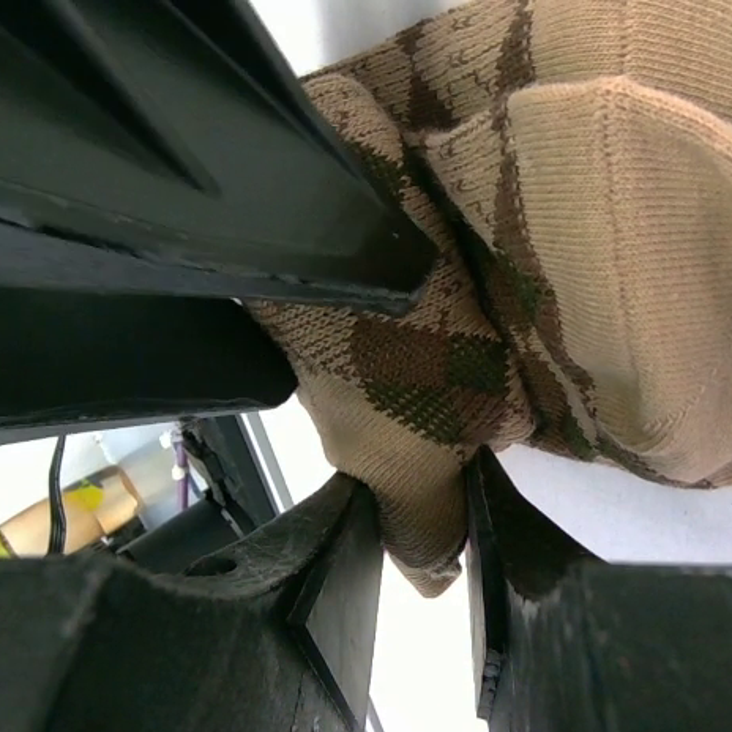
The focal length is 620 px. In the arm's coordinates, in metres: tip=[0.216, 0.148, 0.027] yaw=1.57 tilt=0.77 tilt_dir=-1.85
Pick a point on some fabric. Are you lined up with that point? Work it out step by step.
Fabric: at (614, 166)
Spot straight below the gripper: (481, 412)
Offset right in the image ≈ 0.041 m
Offset up in the image ≈ 0.081 m
Image right, in the arm's axes = (cos(yaw), sin(yaw)) = (cos(1.57), sin(1.57)) = (0.001, 1.000)
Image up, in the arm's axes = (-sin(yaw), cos(yaw)) = (-1.000, 0.001)
Move = offset right * image right + offset up * image up = 0.041 * (0.001, 1.000) + 0.081 * (-1.000, 0.001) = (-0.081, 0.041) m
Goal = tip + move = (0.216, 0.148) + (-0.081, 0.041) = (0.135, 0.189) m
Distance to move = sqrt((-0.081)^2 + 0.041^2) = 0.091 m
Lined up (within 0.02 m)? 0.091 >= 0.02, so no
